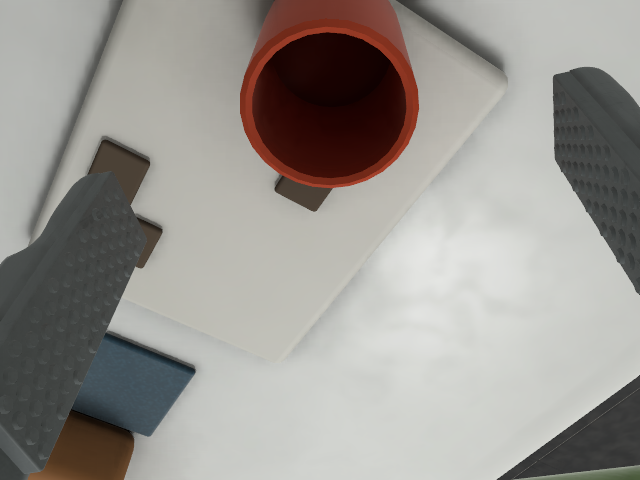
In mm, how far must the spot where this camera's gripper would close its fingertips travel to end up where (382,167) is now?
16

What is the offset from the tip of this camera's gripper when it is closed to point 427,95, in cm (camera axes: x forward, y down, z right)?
(5.1, -2.9, 3.3)

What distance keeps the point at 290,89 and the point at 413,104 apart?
60 mm

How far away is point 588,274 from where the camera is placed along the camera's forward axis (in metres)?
0.249

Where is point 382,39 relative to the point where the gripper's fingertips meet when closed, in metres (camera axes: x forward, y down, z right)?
(-0.009, -0.028, 0.012)

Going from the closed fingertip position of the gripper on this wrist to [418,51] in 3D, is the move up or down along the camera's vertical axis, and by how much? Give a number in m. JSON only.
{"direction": "up", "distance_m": 0.041}

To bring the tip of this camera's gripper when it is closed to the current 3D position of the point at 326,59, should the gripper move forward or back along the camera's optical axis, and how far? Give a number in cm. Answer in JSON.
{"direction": "forward", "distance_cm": 4.1}

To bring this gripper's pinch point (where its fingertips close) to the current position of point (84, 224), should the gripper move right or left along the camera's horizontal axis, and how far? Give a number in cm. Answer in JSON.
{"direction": "left", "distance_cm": 5.4}

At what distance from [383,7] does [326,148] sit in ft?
0.134

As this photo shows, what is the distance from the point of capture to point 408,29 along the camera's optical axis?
184 millimetres

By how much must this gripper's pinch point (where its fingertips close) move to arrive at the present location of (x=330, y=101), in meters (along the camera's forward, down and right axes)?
(0.049, -0.027, 0.001)

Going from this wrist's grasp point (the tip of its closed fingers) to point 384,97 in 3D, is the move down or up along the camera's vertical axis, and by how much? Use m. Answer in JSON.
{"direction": "up", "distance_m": 0.025}

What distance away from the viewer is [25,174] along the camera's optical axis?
9.01 inches

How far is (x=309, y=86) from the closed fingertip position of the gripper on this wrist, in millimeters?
57

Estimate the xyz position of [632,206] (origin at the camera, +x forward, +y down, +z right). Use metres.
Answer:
(0.096, -0.005, 0.050)

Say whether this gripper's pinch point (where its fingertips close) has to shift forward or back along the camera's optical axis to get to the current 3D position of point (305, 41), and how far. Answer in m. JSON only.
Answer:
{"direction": "forward", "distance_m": 0.038}

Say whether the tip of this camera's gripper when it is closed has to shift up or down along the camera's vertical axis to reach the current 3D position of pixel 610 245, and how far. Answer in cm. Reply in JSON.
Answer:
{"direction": "down", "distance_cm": 1.9}

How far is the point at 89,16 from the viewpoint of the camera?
0.635 ft

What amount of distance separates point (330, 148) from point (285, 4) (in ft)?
0.133

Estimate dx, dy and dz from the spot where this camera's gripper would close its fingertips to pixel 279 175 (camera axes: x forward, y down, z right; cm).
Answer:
(6.9, -0.5, -1.7)
